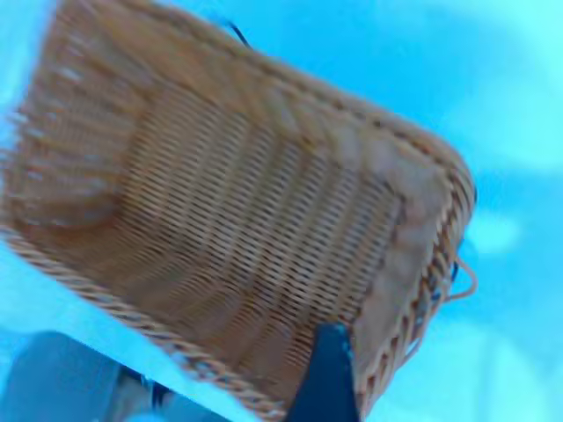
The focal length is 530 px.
Operator: the brown basket seen at (237, 220) further than 20 cm from cam
Return a boolean.
Robot: True
Operator: Report the point-to-point distance between the spot at pixel (460, 25) and the brown basket seen at (237, 220).
Robot: Roughly 22.8 cm.
Operator: I'd like the distance from the camera to the spot at pixel (264, 174).
Robot: Roughly 43.4 cm.
Operator: Let me know whether the spot at pixel (419, 408) is farther from the camera than 20 cm. Return a boolean.
Robot: True
Operator: camera to the spot at pixel (493, 243) distance pls
Robot: Roughly 41.3 cm.
Operator: How far off is the spot at pixel (554, 156) from whoever took this picture?
Robot: Roughly 39.9 cm.
Operator: So how far away from us is the spot at pixel (460, 25) in this picture?
Robot: Roughly 40.5 cm.
Operator: Compute the norm of the vector from the spot at pixel (493, 243) to the spot at pixel (419, 408).
Robot: Roughly 14.9 cm.
